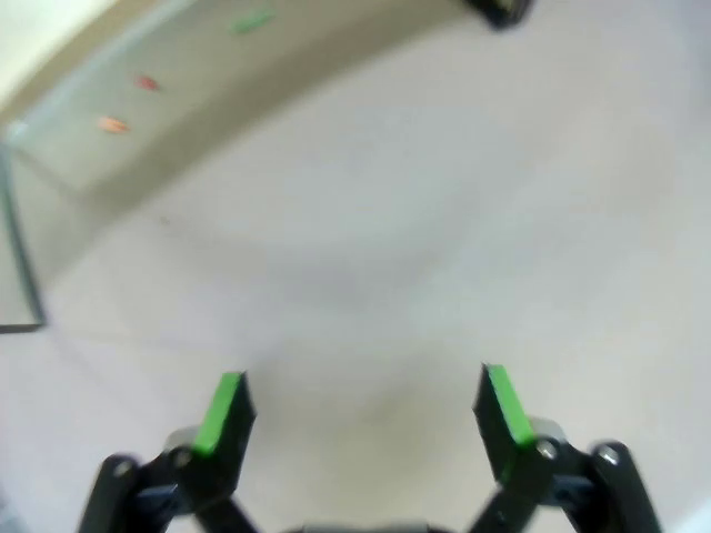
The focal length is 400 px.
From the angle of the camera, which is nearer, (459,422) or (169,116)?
(459,422)

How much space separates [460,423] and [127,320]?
0.229m

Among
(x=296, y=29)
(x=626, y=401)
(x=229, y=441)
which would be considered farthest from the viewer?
(x=296, y=29)

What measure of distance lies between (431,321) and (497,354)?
0.152 ft

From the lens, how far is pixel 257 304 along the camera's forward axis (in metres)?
0.240

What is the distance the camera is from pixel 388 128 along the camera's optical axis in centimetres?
24.2

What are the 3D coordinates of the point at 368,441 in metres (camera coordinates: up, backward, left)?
(-0.104, -0.233, -0.008)

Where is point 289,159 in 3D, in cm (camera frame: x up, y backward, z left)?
(7.1, -24.4, 4.2)

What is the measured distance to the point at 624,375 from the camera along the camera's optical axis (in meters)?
0.227

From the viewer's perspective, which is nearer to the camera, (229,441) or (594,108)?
(229,441)

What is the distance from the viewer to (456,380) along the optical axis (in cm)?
23.3

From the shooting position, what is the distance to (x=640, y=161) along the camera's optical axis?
232 mm

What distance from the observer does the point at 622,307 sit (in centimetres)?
22.9

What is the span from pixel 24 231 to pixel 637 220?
471 mm

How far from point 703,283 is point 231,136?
1.185 feet

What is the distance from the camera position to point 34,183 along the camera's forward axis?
257 millimetres

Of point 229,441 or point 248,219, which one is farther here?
point 248,219

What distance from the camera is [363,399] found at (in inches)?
9.24

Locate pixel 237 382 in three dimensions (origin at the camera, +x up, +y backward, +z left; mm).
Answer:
(-38, -134, 42)

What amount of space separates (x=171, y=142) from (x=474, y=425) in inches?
10.78

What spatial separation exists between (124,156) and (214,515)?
0.261m

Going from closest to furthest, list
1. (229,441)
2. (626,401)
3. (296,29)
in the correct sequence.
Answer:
(229,441)
(626,401)
(296,29)

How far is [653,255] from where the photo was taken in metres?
0.229
